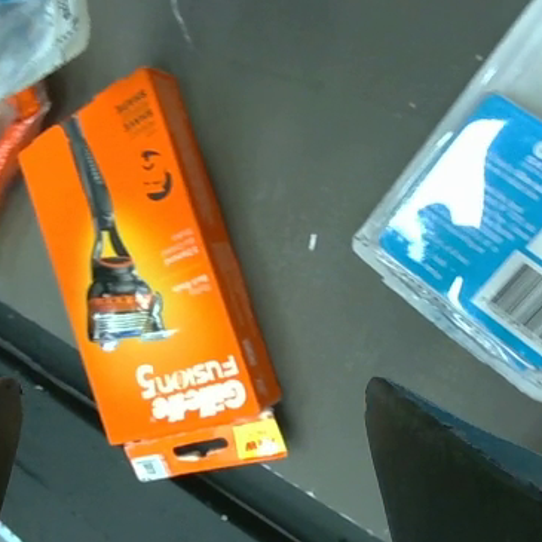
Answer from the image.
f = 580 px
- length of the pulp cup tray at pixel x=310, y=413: No pulp cup tray visible
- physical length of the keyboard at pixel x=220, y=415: Not found
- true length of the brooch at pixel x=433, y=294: Not found
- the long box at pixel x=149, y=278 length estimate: 0.201 meters
